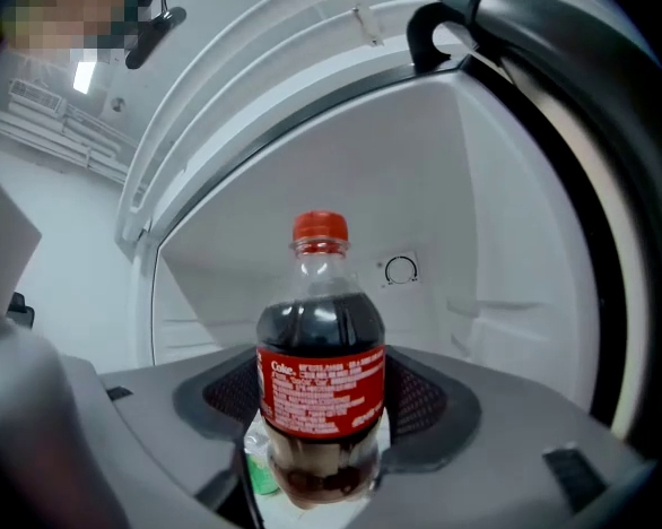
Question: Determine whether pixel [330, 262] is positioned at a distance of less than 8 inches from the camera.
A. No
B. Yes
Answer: B. Yes

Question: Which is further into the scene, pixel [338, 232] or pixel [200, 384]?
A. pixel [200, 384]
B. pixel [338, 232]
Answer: B. pixel [338, 232]

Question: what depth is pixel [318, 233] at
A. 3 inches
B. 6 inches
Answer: A. 3 inches

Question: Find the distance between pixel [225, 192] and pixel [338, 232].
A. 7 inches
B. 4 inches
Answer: B. 4 inches

